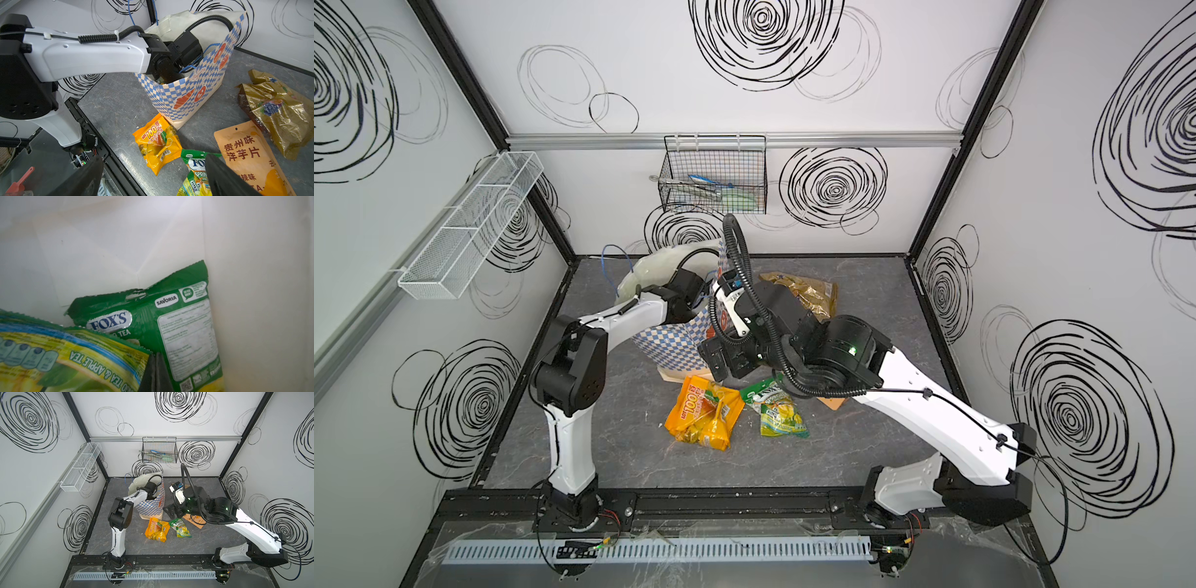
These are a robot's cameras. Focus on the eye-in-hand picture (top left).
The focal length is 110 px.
- how much further forward from the fingertips to the paper bag located at column 178, row 94
A: 45 mm
B: 324 mm
C: 87 mm
D: 168 mm
- D
- How far must you still advance to be level with the green-yellow pack located at column 196, row 169?
A: 78 mm
B: 138 mm
- B
- Along the gripper's axis, how far is the orange-tan pouch located at column 246, row 156 ahead of the jaws?
A: 164 mm
B: 285 mm
- A
